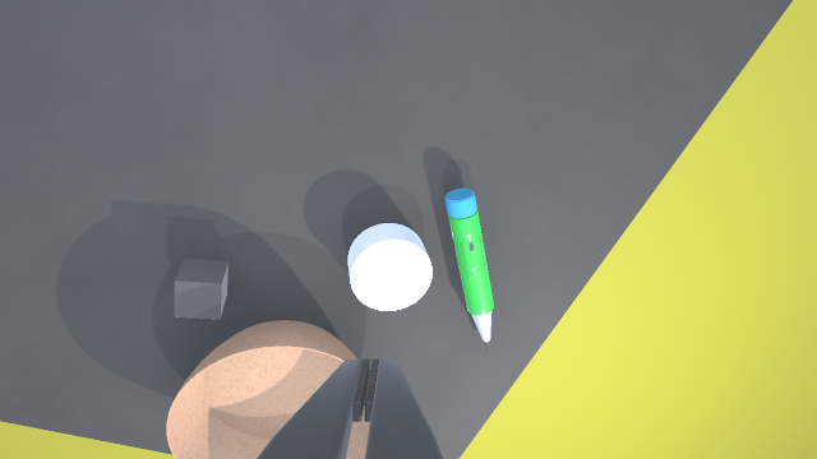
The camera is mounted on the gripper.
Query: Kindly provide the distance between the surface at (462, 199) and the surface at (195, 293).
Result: 16.5 cm
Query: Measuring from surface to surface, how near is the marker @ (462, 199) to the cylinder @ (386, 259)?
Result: 1.9 cm
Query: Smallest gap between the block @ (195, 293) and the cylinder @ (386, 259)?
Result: 7.4 cm
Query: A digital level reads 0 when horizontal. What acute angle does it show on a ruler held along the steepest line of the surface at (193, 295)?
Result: 0 deg
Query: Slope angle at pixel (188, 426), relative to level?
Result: 72 deg
